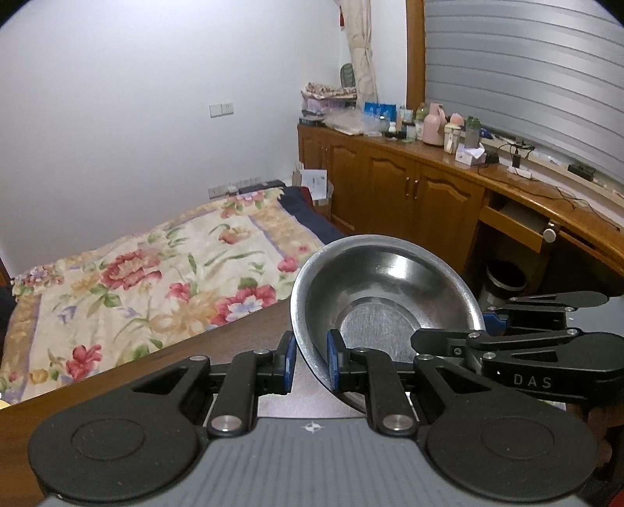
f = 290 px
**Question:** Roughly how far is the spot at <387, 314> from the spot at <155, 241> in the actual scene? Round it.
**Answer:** About 1.14 m

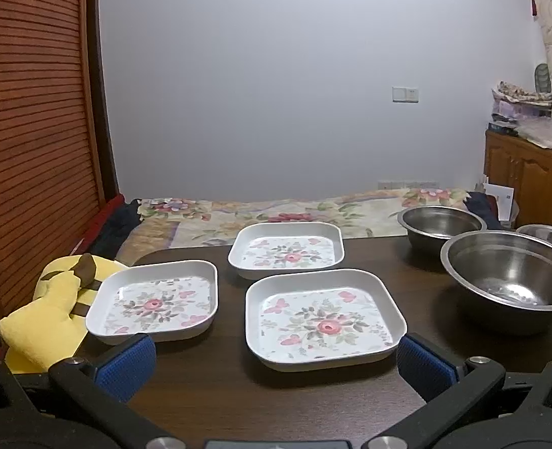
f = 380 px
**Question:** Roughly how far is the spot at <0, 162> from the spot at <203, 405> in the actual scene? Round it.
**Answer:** About 0.82 m

